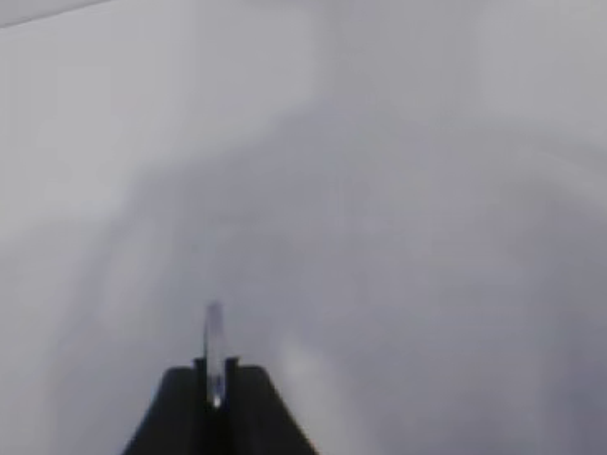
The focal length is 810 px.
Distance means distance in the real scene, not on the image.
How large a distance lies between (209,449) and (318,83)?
20.7 centimetres

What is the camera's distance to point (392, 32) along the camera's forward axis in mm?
290

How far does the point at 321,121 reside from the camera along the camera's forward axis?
283mm

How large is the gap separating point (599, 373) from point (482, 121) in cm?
8.6

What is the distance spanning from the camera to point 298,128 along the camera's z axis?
28.5 centimetres

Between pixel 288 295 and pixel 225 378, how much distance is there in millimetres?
148

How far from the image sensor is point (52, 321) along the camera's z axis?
27.9cm

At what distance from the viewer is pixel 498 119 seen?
0.865ft

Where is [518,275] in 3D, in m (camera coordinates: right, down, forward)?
(0.061, 0.014, 0.241)

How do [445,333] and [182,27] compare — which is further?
[182,27]

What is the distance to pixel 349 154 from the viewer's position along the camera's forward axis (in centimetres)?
27.4

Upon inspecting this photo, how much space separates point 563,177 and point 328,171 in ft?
0.236

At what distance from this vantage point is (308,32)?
0.987 feet

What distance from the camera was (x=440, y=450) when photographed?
0.744ft

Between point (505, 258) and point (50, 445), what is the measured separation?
15.6cm

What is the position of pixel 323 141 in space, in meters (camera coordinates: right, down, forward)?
(0.007, -0.029, 0.279)

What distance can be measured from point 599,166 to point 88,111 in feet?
0.608

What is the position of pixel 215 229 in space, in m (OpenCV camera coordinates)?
(-0.030, 0.001, 0.277)

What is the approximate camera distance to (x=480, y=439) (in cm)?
22.5
